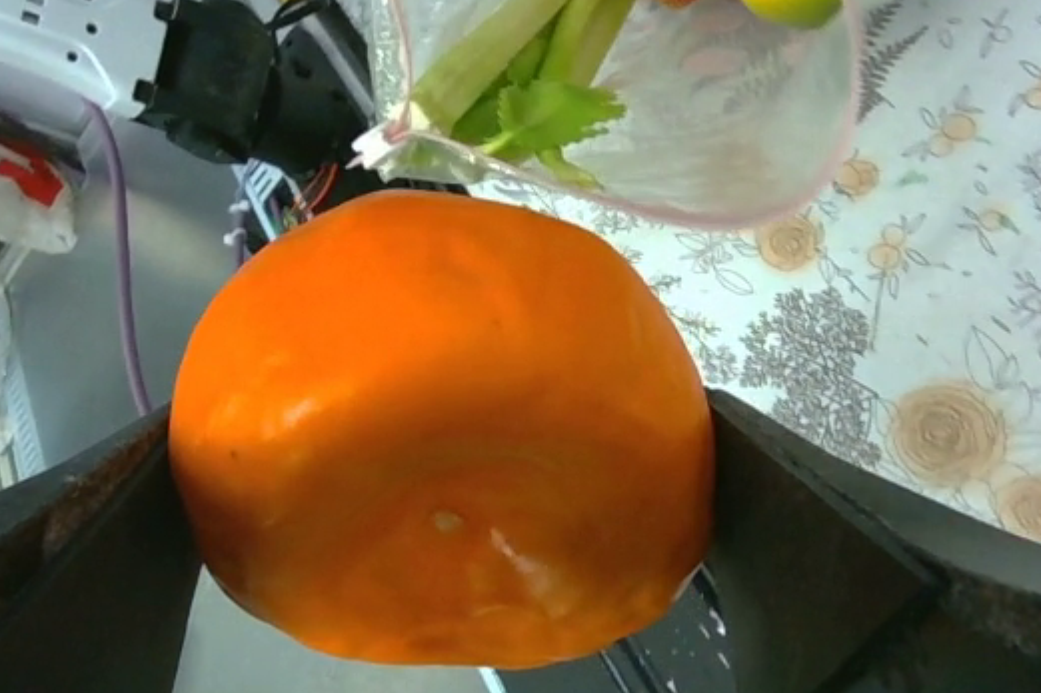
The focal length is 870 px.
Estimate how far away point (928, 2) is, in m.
0.375
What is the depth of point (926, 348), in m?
0.352
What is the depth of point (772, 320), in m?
0.393
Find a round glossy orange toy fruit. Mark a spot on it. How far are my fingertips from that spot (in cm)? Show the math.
Where the fingertips would meet: pixel (455, 402), depth ~ 14.9 cm
Round glossy orange toy fruit: pixel (442, 414), depth ~ 10.2 cm
Ahead = object depth - fingertip depth = 10.2 - 14.9 = -4.7 cm
Right of the fingertips ~ -0.1 cm
Down from the fingertips ~ -0.4 cm
Straight-line distance = sqrt(ahead**2 + right**2 + down**2) = sqrt((-4.7)**2 + (-0.1)**2 + (-0.4)**2) = 4.7 cm
